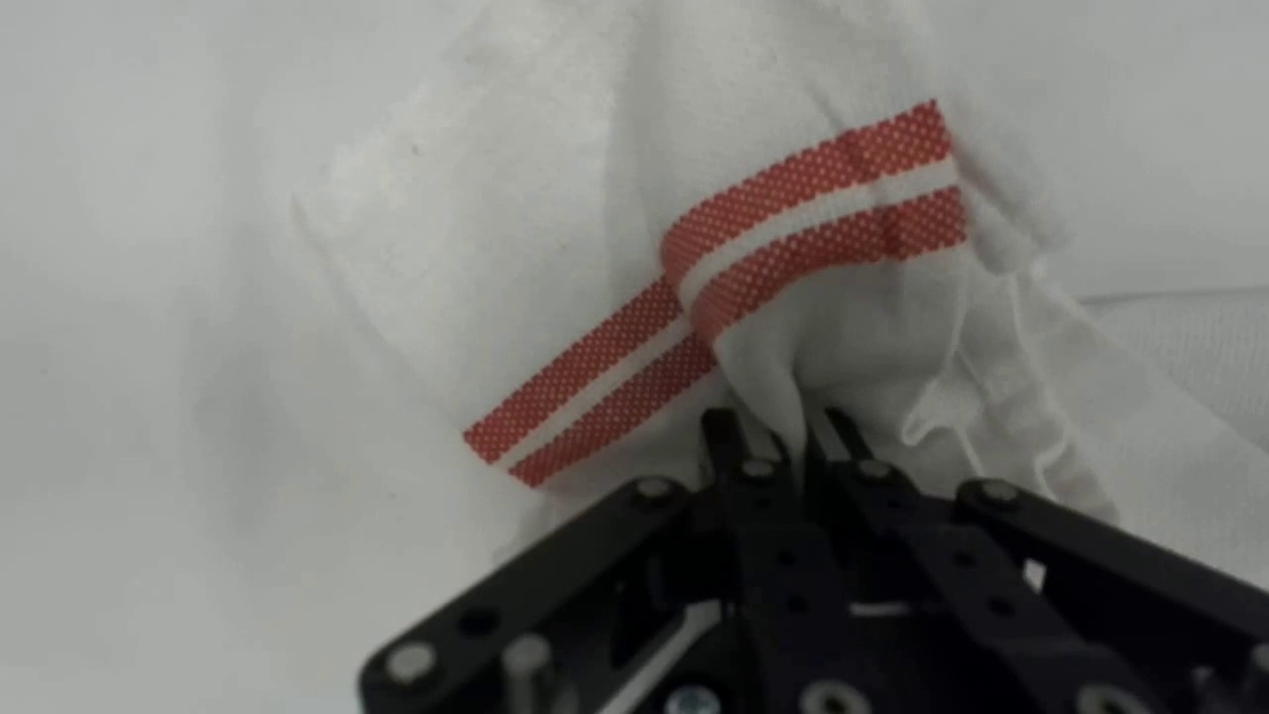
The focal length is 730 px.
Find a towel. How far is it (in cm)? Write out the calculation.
Location: (689, 209)
Opposite edges: (306, 237), (1033, 261)
Span in the image = √((1033 − 306)² + (261 − 237)²) = 727 px
True span ≈ 17.3 cm
Depth = focal length × true span ÷ span in the image = 730 × 17.3 ÷ 727 = 17.4 cm
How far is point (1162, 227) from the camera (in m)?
0.157
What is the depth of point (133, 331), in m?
0.201
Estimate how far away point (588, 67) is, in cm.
16.8
